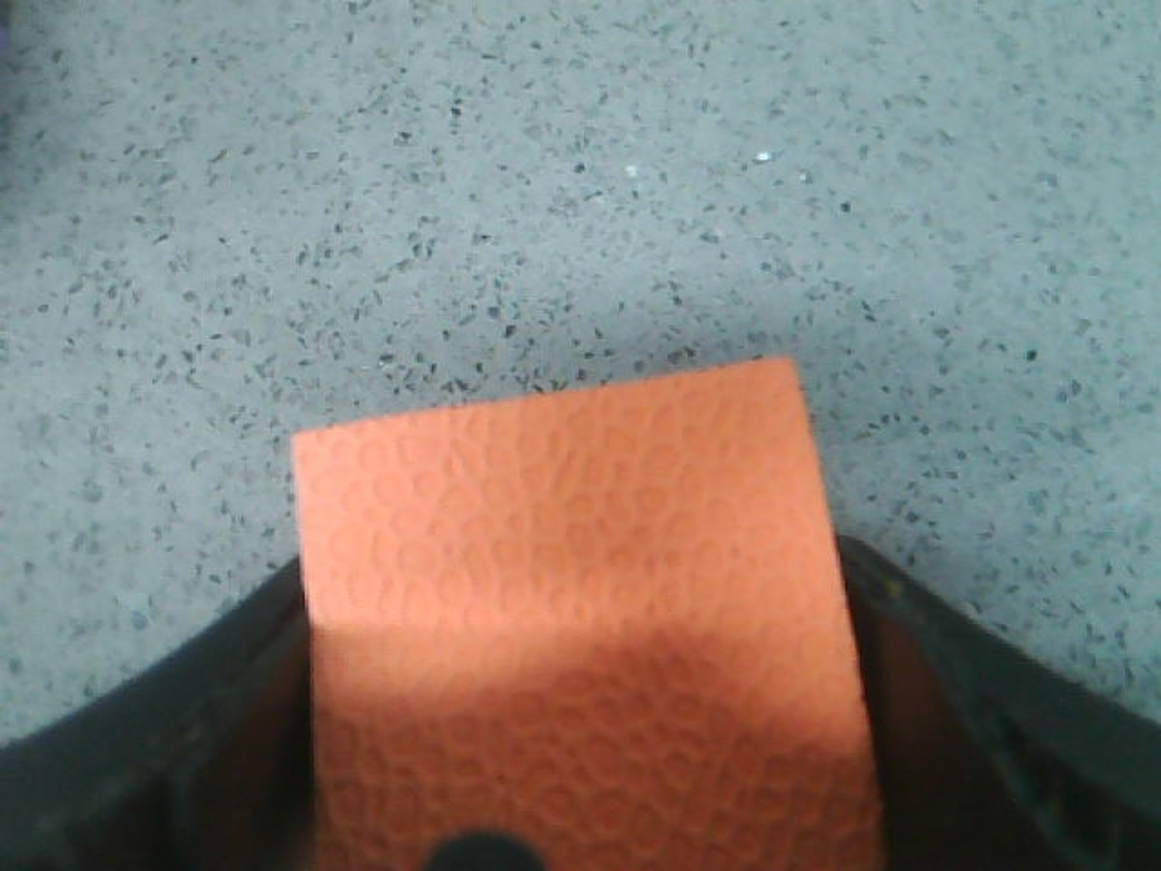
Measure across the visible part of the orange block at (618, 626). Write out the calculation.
True span ≈ 5.6 cm
Edge pixels: (312, 644), (845, 613)
Span in the image = √((845 - 312)² + (644 - 613)²) = 534 px
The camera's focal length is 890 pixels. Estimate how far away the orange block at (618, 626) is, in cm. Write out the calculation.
Depth = focal length × true span / span in the image = 890 × 5.6 / 534 = 9.3 cm
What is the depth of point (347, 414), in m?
0.167
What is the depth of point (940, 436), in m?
0.165
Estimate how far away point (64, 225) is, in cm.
17.9
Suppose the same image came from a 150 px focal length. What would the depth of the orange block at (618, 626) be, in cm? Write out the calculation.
Depth = focal length × true span / span in the image = 150 × 5.6 / 534 = 1.6 cm
